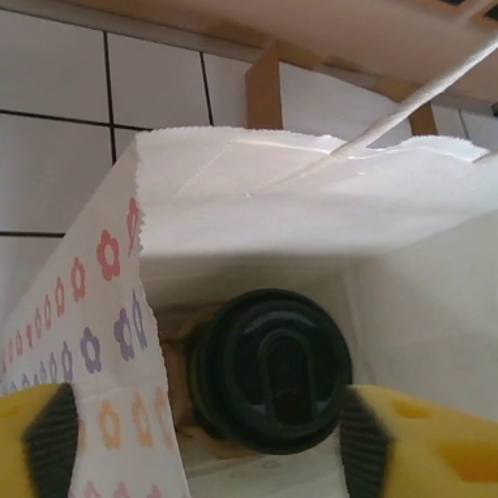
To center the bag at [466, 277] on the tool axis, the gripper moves 0.141 m to the right and 0.078 m down.
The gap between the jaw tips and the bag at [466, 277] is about 0.232 m.
